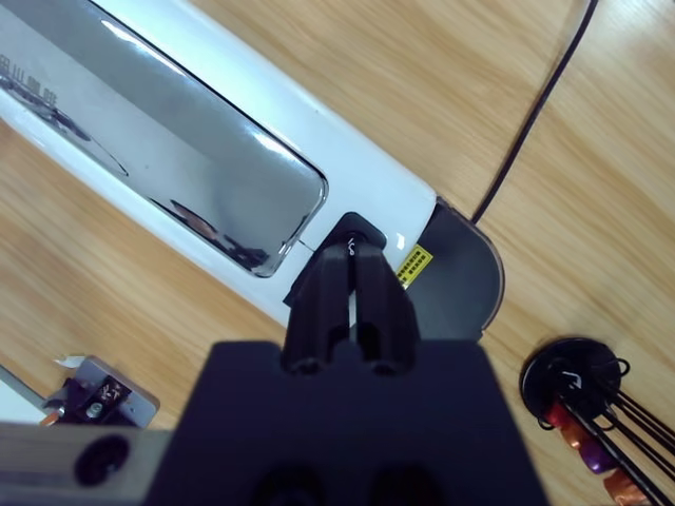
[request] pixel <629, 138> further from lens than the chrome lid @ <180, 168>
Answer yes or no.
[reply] Yes.
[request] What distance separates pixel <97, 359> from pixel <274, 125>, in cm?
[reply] 42.3 centimetres.
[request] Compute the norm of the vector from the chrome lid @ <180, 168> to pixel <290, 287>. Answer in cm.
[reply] 6.3 centimetres.
